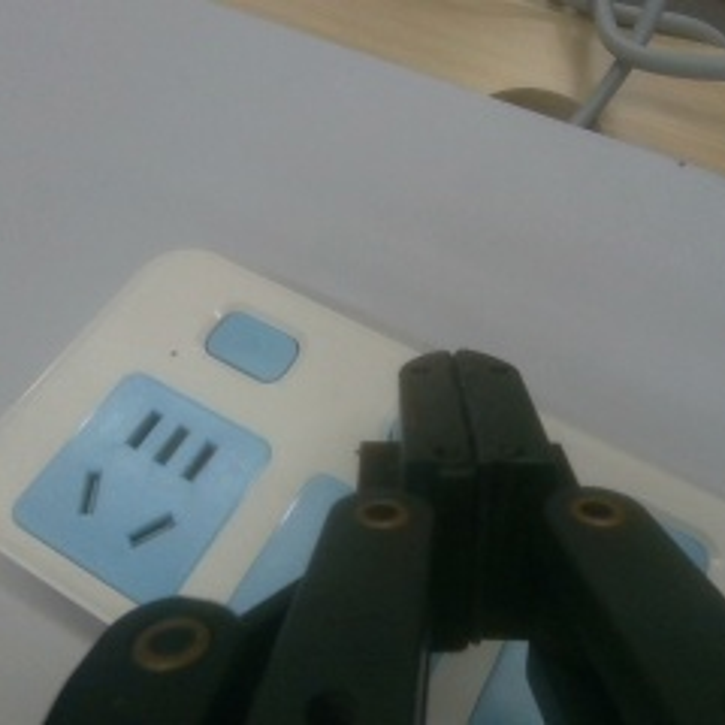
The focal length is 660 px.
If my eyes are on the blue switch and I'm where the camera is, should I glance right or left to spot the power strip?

left

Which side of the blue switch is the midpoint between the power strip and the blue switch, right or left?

left

